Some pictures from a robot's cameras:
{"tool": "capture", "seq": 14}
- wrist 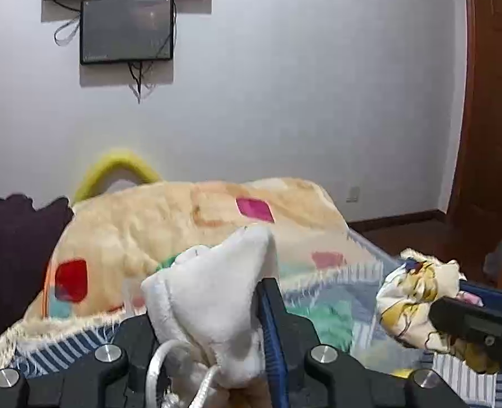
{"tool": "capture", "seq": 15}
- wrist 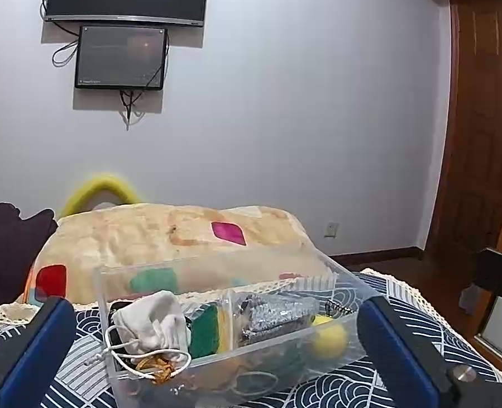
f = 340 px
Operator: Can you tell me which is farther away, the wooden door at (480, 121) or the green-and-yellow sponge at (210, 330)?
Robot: the wooden door
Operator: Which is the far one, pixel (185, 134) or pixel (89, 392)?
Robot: pixel (185, 134)
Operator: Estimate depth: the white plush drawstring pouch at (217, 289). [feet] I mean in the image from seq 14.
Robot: 0.3 feet
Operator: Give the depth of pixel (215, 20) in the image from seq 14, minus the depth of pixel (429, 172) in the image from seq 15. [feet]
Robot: -2.8 feet
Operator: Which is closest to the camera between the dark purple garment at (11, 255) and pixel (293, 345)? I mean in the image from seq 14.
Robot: pixel (293, 345)
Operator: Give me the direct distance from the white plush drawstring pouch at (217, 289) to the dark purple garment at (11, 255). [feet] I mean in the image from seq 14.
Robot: 2.3 feet
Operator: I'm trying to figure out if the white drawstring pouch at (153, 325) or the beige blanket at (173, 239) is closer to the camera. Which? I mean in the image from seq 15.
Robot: the white drawstring pouch
